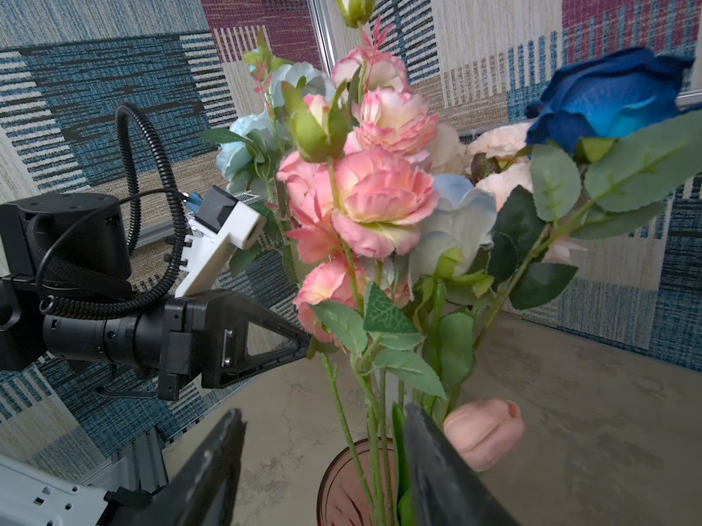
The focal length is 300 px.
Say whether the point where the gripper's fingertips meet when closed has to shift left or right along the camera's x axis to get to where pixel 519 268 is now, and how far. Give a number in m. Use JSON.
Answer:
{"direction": "right", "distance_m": 0.110}

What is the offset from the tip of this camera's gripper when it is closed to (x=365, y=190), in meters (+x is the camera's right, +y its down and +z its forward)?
(0.016, -0.082, 0.051)

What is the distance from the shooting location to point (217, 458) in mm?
70

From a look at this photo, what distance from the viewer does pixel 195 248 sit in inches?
8.34

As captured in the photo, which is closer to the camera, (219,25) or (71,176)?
(71,176)

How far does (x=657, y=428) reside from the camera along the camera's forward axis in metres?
0.450

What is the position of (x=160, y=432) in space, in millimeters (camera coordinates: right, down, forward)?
(-447, 372, 658)

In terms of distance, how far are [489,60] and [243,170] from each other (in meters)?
0.520

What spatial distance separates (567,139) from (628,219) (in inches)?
1.89

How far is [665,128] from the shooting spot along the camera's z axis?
0.463ft

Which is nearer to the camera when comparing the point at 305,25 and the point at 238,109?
the point at 238,109

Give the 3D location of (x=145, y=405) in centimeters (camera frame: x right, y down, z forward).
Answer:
(-46.6, 30.3, 63.1)

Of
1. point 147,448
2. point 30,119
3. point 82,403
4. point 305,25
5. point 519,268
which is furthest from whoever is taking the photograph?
point 305,25

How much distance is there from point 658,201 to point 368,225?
5.42 inches

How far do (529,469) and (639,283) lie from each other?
350 millimetres

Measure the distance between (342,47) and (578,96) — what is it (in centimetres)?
74.6

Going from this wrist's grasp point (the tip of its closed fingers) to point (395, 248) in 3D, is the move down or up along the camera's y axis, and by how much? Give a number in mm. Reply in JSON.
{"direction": "up", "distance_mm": 56}

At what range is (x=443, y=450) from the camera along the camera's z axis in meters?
0.077

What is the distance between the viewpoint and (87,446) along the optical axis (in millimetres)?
570

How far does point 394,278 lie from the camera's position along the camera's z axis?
0.554ft

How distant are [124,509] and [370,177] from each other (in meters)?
0.473

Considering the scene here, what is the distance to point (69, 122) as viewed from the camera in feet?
1.562

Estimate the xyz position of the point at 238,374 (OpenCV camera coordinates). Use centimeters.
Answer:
(-9.0, 8.2, 22.6)

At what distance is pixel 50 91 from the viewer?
0.454m

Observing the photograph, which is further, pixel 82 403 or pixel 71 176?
pixel 82 403

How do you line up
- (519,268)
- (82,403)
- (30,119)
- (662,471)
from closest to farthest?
(519,268) < (662,471) < (30,119) < (82,403)

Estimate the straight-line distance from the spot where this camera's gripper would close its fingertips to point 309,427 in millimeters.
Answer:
534
